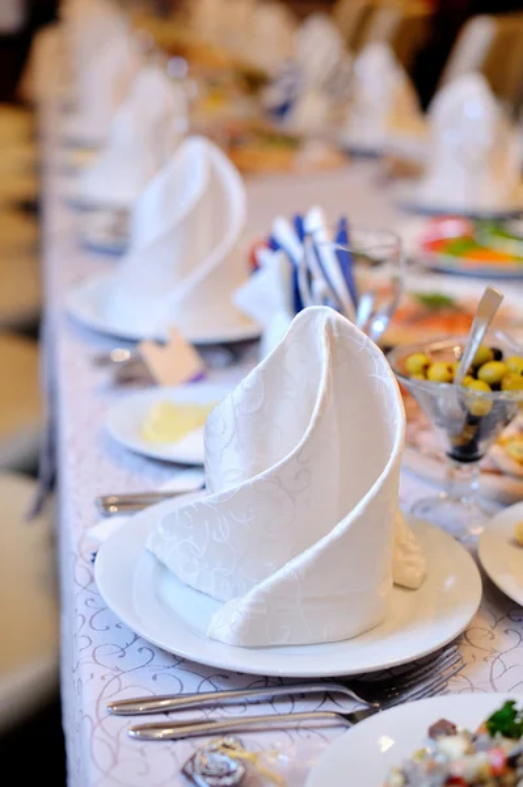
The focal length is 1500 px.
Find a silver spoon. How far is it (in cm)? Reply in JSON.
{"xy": [479, 329], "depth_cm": 100.3}
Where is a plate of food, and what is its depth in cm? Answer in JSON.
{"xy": [165, 421], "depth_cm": 118.0}
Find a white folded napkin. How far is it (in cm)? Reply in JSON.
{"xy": [299, 493], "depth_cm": 85.9}
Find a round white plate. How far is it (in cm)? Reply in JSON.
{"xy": [351, 656], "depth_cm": 83.3}
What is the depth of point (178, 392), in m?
1.27
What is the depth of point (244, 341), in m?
1.45
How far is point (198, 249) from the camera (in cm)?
146.3
